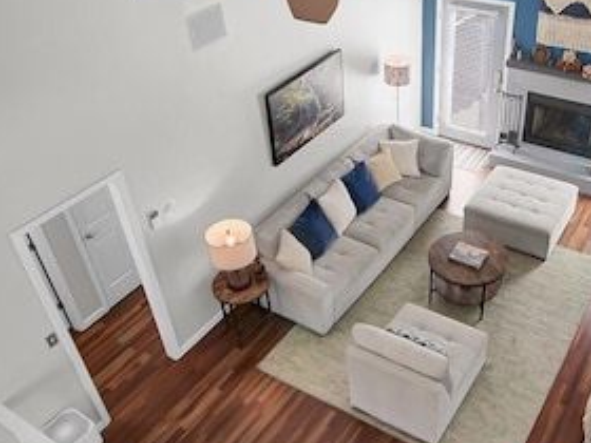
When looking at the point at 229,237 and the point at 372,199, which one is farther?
the point at 372,199

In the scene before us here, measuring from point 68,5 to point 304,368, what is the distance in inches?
134

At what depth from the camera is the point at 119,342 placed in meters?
6.31

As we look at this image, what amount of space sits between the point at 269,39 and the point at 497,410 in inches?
146

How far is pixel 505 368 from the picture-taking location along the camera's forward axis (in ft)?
18.3

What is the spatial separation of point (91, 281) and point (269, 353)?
5.90ft

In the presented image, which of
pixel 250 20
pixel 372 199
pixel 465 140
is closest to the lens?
pixel 250 20

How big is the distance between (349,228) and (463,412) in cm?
222

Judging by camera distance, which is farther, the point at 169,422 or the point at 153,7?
the point at 169,422

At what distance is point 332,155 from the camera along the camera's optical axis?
23.8 ft

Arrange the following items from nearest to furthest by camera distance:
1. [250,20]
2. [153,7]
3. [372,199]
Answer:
1. [153,7]
2. [250,20]
3. [372,199]

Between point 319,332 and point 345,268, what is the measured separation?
2.07ft

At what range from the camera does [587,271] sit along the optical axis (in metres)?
6.40

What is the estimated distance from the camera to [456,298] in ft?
20.3

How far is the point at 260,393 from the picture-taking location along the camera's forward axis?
5.68 metres

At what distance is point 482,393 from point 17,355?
3476 mm

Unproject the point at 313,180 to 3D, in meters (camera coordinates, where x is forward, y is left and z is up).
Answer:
(6.95, -0.22, 0.44)

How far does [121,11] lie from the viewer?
449 cm

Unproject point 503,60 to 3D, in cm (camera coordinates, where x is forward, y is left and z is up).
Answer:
(767, -254, 197)

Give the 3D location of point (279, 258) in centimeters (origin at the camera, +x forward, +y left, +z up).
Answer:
(604, 11, -33)

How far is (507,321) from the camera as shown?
5.99m

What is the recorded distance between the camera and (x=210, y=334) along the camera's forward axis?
248 inches

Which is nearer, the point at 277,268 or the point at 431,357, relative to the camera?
the point at 431,357
